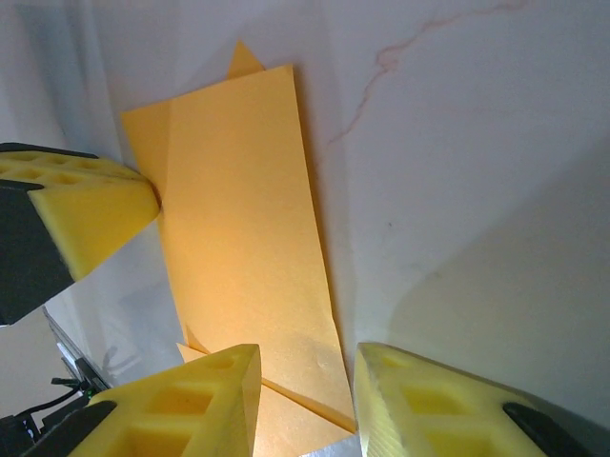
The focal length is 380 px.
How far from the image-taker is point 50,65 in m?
0.19

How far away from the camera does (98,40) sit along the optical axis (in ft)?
0.46

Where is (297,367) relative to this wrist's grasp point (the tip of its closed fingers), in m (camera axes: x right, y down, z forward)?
(-0.003, 0.011, 0.026)

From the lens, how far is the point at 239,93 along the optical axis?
94 mm

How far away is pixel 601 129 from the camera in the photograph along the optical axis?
0.05 metres

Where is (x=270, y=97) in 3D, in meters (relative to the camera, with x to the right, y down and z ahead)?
(-0.008, -0.030, 0.087)

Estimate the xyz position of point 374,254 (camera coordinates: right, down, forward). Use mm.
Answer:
(15, 6, 82)

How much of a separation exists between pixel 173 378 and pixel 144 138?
98mm

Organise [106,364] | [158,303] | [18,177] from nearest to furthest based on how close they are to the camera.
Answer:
1. [18,177]
2. [158,303]
3. [106,364]

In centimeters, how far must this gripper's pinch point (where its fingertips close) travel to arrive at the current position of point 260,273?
3.3

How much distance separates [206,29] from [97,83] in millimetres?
86

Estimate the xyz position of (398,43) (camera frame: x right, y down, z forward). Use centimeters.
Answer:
(1.6, -3.1, 6.2)

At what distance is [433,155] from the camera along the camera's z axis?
6.5 cm

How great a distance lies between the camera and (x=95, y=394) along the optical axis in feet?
1.54

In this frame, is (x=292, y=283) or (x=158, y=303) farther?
(x=158, y=303)

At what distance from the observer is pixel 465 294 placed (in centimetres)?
6.9

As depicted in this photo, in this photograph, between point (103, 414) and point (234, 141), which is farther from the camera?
point (234, 141)

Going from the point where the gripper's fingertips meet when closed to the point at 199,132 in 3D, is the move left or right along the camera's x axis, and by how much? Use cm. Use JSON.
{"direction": "left", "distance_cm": 3.3}

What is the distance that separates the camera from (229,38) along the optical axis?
0.09m

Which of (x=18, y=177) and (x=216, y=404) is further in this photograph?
(x=18, y=177)

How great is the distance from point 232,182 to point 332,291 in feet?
0.14

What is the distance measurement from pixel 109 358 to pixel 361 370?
14.66 inches

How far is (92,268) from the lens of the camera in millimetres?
135

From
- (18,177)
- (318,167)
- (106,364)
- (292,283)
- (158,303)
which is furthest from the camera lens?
(106,364)

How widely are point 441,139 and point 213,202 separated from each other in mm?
78

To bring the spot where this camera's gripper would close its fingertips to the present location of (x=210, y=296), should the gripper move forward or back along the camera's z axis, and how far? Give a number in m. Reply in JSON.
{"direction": "forward", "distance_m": 0.052}

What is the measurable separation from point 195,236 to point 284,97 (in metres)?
0.07
